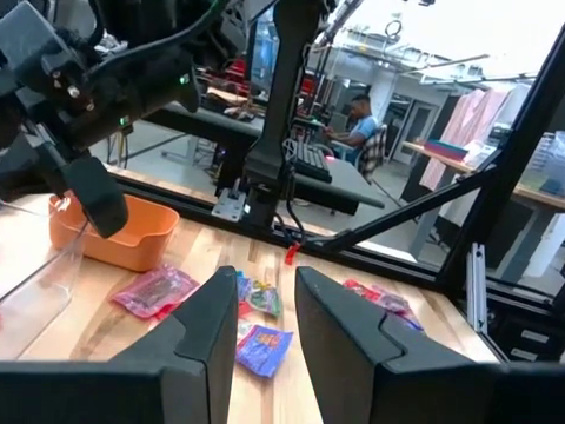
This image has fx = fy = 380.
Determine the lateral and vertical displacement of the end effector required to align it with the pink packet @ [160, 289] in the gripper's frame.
10 centimeters to the left and 18 centimeters down
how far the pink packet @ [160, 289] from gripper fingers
36 centimeters
